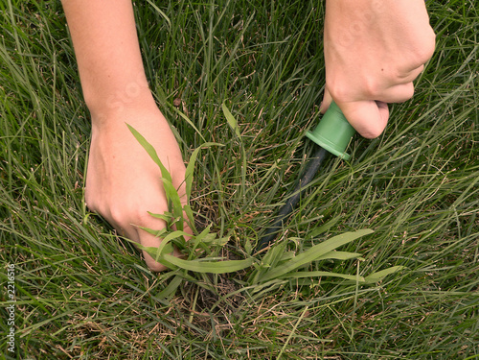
the green grass blade at (313, 253) measured width ... 0.4 in
the gardening tool at (327, 142) breadth ... 1.3 in
d(the green grass blade at (313, 253), the green plastic handle at (333, 132)) ... 4.5 in
the green plastic handle at (333, 132) measured width ... 1.6 in
